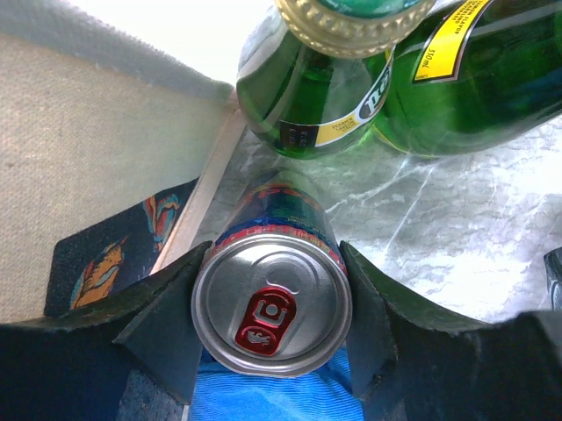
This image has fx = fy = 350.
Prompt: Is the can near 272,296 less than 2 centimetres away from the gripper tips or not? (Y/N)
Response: N.

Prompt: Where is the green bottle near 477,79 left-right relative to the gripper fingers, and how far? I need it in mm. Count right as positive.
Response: 67

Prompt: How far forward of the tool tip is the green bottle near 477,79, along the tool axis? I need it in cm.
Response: 2.3

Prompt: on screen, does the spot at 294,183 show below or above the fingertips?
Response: Above.

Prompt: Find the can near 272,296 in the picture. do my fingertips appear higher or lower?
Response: Higher.

